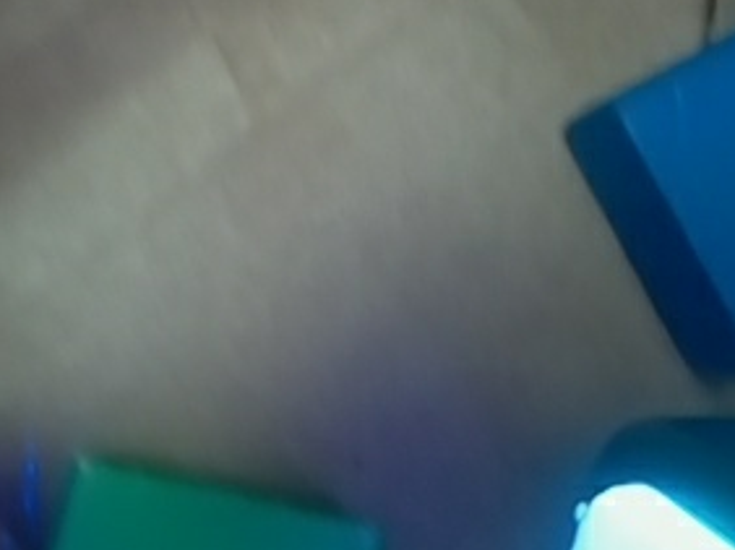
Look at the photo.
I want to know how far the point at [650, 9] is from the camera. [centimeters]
9.7cm
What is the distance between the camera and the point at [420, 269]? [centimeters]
9.4cm
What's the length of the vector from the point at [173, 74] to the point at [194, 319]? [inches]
1.0in
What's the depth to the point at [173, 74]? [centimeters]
9.0cm
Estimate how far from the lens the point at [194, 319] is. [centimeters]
9.1cm
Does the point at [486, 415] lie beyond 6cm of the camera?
Yes
